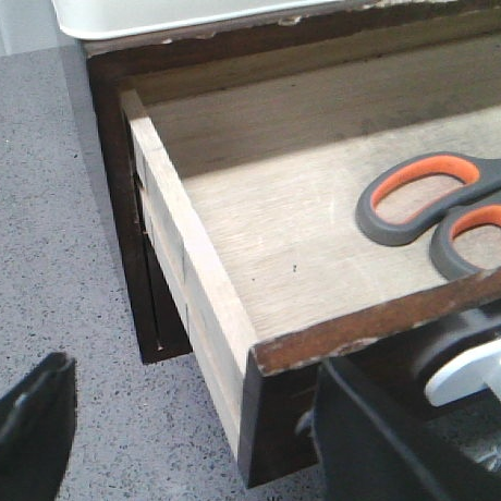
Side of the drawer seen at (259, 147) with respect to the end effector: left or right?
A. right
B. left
A. right

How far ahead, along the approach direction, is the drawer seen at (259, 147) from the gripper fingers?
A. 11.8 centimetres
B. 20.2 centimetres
B. 20.2 centimetres

